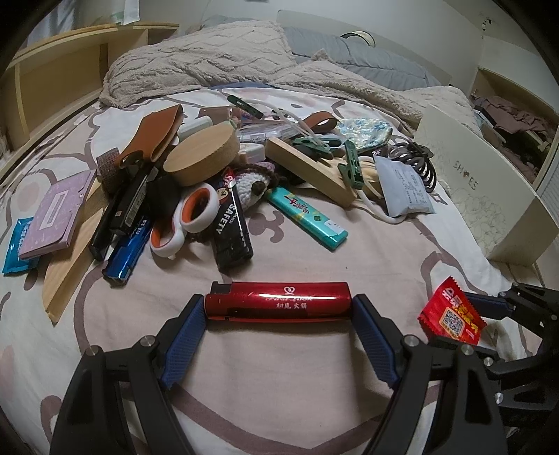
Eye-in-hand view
Question: Rotate the picture 270 degrees clockwise. Does the blue lighter seen at [125, 254] end up above or below the red lighter seen at [279, 301]?
Answer: below

Question: A pointer held at the red lighter seen at [279, 301] should indicate the packet seen at [452, 315]. Which way in the image does it aim horizontally, right or left?
Answer: right

Question: In a mirror-image copy of this picture, where would the packet seen at [452, 315] be relative to the black lighter seen at [232, 231]: left or right?
Answer: left

Question: The arm nudges the round wooden lid seen at [202, 154] directly toward the wooden block seen at [311, 172]. In which image direction does the round wooden lid seen at [202, 154] move, left or right?
Answer: right

Question: Which word wrongly describes where the wooden block seen at [311, 172] is relative to the blue lighter seen at [125, 254], right or left?
Answer: left

